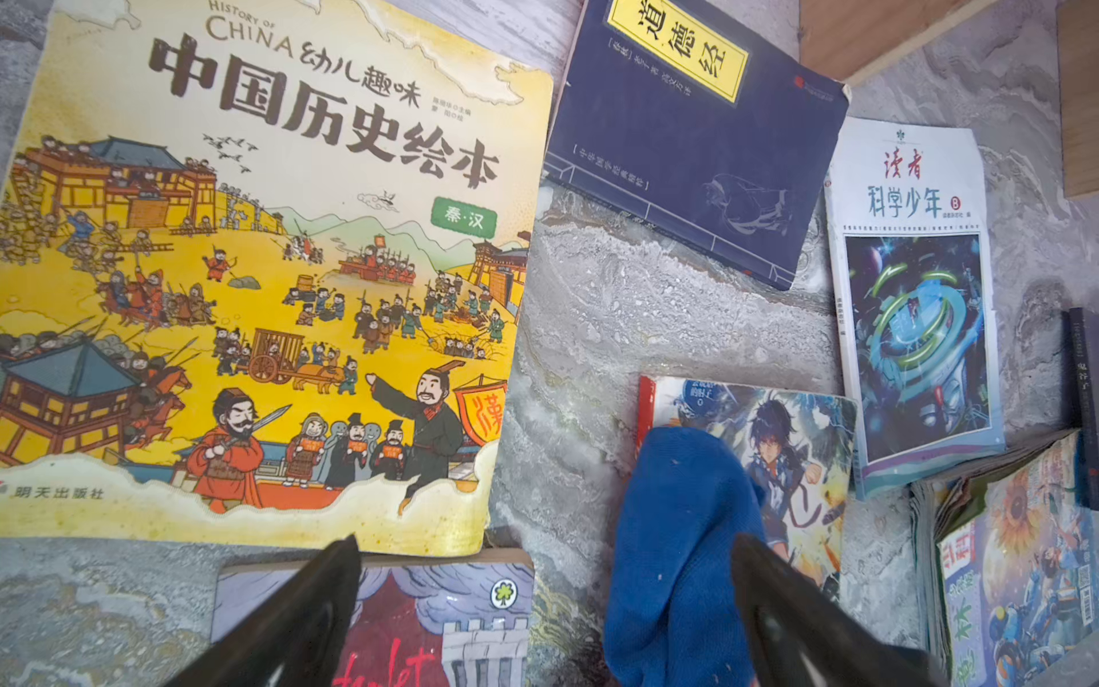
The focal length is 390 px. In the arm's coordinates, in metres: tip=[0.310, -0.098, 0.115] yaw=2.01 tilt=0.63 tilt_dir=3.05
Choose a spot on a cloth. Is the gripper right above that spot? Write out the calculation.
Cloth: pixel (673, 638)
Going straight down, the gripper lands at: (479, 465)
Offset right in the picture ≈ 0.091 m
Offset up in the picture ≈ -0.081 m
Picture right, in the arm's axes = (cos(yaw), sin(yaw)) = (cos(2.01), sin(2.01)) = (-0.425, 0.905)
Picture up, in the arm's axes = (-sin(yaw), cos(yaw)) = (-0.905, -0.425)
Move = offset right · picture right + offset up · picture up = 0.091 · (-0.425, 0.905) + (-0.081) · (-0.905, -0.425) = (0.035, 0.117) m
Target = tip + move = (0.310, -0.098) + (0.035, 0.117) = (0.345, 0.019) m
Length of the move = √(0.035² + 0.117²) = 0.122 m
Lined up (within 0.02 m)? 0.122 ≥ 0.02, so no
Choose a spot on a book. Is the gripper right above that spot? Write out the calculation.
Book: pixel (696, 125)
Going straight down, the gripper lands at: (479, 465)
Offset right in the picture ≈ 0.128 m
Offset up in the picture ≈ 0.176 m
Picture right, in the arm's axes = (cos(yaw), sin(yaw)) = (cos(2.01), sin(2.01)) = (-0.425, 0.905)
Picture up, in the arm's axes = (-sin(yaw), cos(yaw)) = (-0.905, -0.425)
Move = offset right · picture right + offset up · picture up = 0.128 · (-0.425, 0.905) + 0.176 · (-0.905, -0.425) = (-0.214, 0.041) m
Target = tip + move = (0.310, -0.098) + (-0.214, 0.041) = (0.096, -0.057) m
Length of the move = √((-0.214)² + 0.041²) = 0.218 m
Lined up (within 0.02 m)? 0.218 ≥ 0.02, so no
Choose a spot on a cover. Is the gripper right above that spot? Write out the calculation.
Cover: pixel (906, 175)
Going straight down, the gripper lands at: (479, 465)
Offset right in the picture ≈ 0.344 m
Offset up in the picture ≈ 0.183 m
Picture right, in the arm's axes = (cos(yaw), sin(yaw)) = (cos(2.01), sin(2.01)) = (-0.425, 0.905)
Picture up, in the arm's axes = (-sin(yaw), cos(yaw)) = (-0.905, -0.425)
Move = offset right · picture right + offset up · picture up = 0.344 · (-0.425, 0.905) + 0.183 · (-0.905, -0.425) = (-0.312, 0.234) m
Target = tip + move = (0.310, -0.098) + (-0.312, 0.234) = (-0.002, 0.136) m
Length of the move = √((-0.312)² + 0.234²) = 0.390 m
Lined up (within 0.02 m)? 0.390 ≥ 0.02, so no
